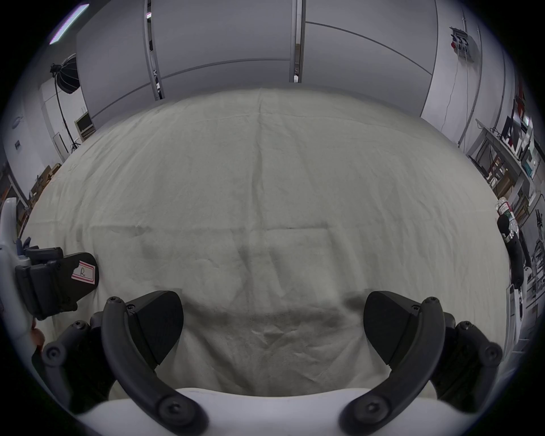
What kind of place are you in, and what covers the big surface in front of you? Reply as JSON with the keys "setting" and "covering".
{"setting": "indoor room", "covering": "wrinkled cloth"}
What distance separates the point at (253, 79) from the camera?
32.6 in
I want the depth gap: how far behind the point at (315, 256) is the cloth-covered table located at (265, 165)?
1.7 in
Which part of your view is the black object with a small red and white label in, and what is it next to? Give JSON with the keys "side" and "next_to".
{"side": "left", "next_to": "the left black gripper finger"}
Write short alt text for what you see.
Robot gripper facing an empty, cloth-covered table
